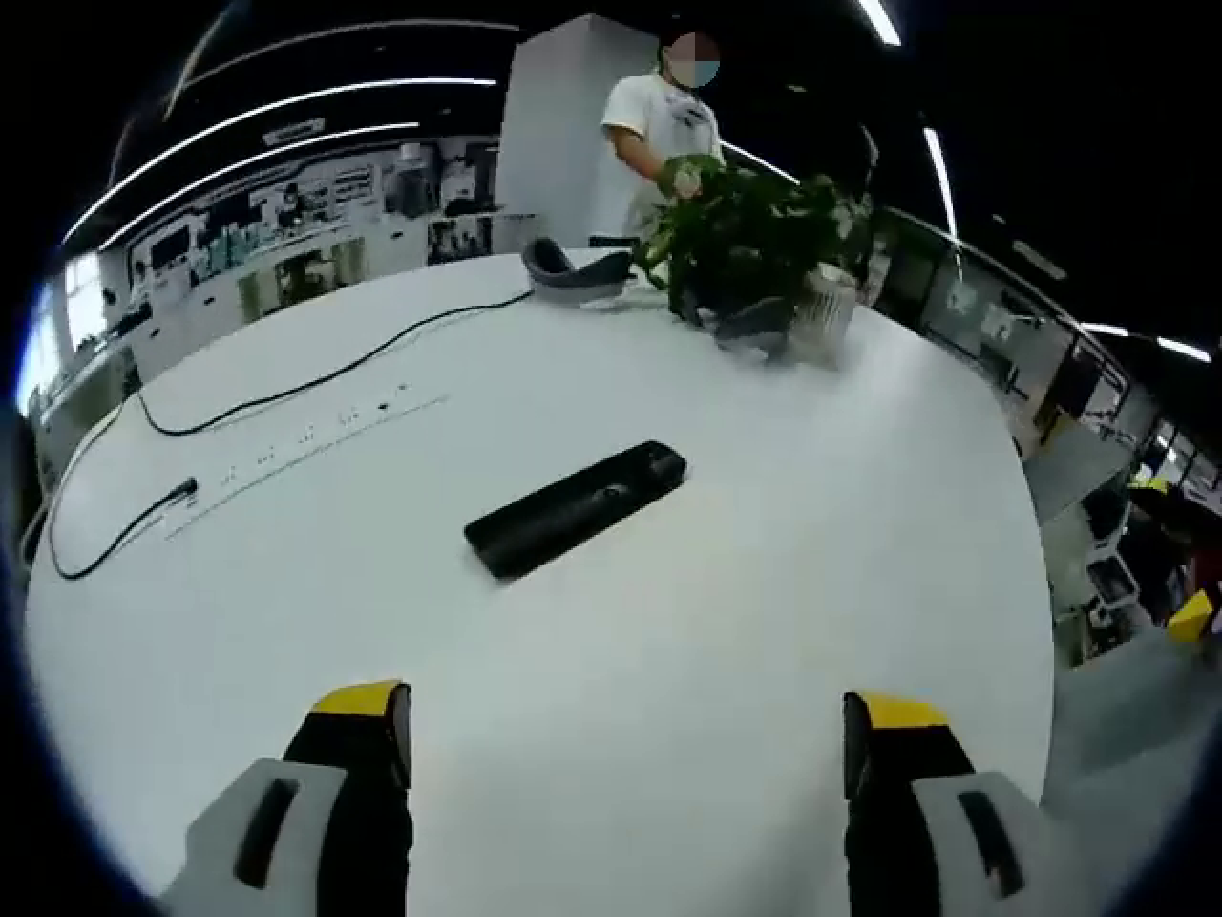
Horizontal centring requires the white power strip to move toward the right.
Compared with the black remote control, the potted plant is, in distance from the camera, farther.
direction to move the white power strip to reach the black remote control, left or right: right
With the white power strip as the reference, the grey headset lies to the right in the picture.
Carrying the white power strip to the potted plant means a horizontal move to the right in the frame.
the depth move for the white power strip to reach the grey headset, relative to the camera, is farther
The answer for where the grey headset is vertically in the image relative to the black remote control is up.
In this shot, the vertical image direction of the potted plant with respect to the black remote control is up.
